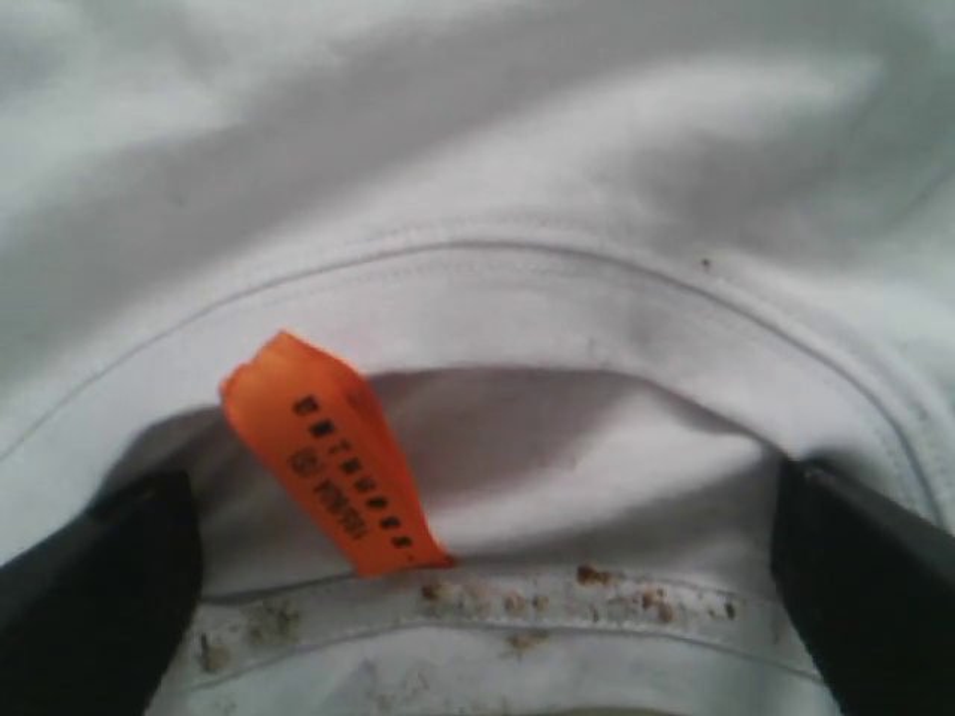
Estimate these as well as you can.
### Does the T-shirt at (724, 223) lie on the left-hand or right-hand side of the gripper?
right

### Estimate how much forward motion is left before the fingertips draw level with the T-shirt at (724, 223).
0.3in

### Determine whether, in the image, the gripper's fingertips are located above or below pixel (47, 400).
below

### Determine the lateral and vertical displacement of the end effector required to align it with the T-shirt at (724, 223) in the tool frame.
right 1.4in and up 1.9in

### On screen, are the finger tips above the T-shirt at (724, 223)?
no

